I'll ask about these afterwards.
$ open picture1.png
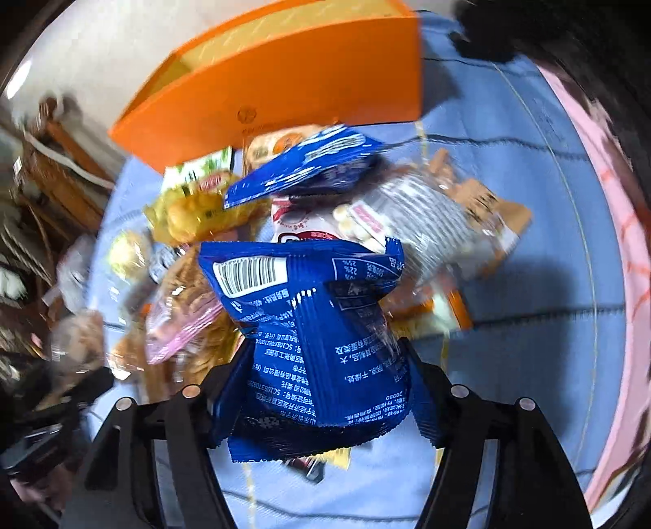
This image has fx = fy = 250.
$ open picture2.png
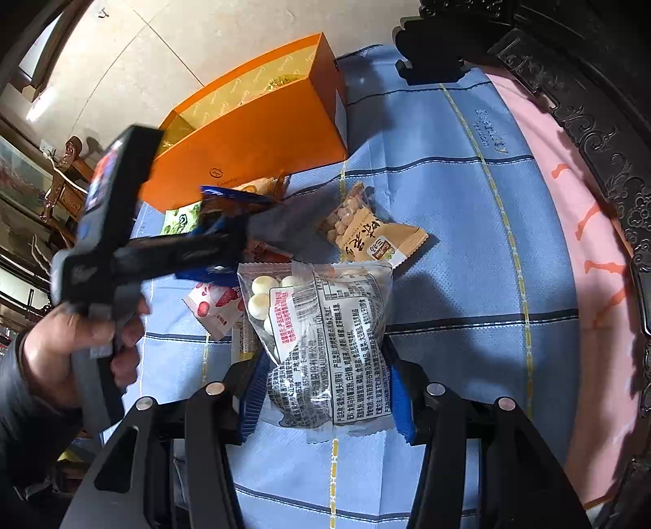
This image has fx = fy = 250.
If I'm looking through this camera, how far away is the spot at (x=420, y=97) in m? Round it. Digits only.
0.26
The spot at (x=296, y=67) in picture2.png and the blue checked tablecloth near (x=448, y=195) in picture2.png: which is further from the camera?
spot at (x=296, y=67) in picture2.png
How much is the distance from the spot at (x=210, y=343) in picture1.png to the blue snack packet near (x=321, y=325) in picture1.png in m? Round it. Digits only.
0.12
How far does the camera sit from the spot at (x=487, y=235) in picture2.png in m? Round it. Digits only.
0.18
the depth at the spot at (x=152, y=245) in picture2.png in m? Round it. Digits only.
0.11
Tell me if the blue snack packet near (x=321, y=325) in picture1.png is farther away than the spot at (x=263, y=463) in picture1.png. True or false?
false
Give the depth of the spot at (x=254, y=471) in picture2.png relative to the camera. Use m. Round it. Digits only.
0.18
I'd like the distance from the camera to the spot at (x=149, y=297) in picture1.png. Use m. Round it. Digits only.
0.22
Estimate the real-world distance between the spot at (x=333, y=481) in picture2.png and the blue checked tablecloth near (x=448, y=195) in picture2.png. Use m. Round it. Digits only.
0.27
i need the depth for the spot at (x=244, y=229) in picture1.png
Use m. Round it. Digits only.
0.21
